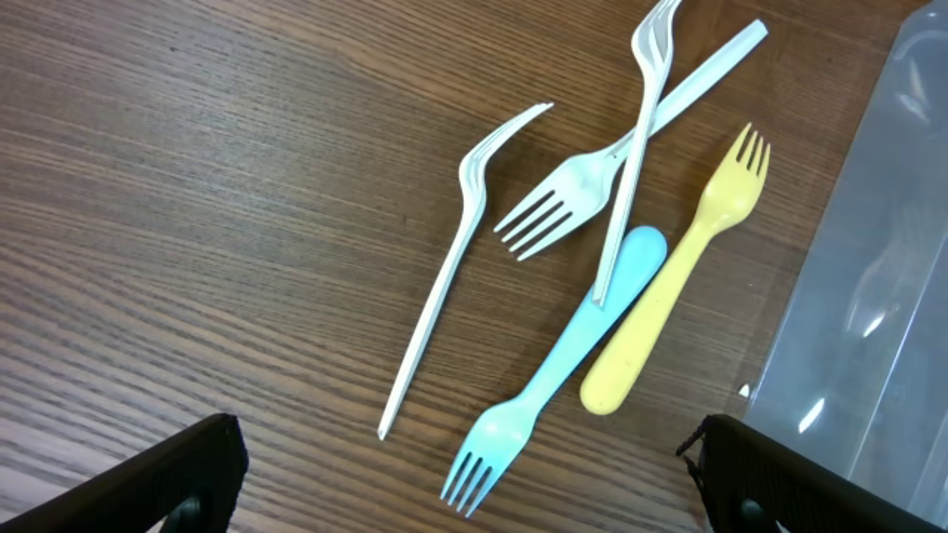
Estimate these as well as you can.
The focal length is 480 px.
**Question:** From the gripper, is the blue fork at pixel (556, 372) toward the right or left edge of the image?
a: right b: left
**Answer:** a: right

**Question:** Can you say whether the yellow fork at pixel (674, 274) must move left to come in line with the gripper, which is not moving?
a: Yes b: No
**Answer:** a: Yes

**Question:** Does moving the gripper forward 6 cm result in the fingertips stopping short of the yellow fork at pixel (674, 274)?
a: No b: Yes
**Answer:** b: Yes

